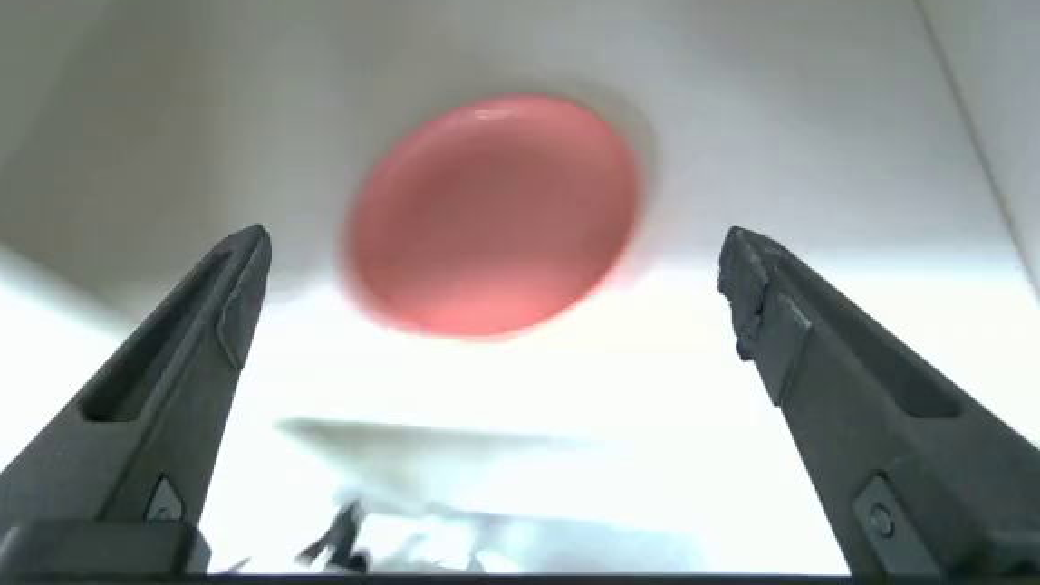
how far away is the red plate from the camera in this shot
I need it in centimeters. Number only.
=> 32.9
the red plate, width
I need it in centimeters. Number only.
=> 16.5
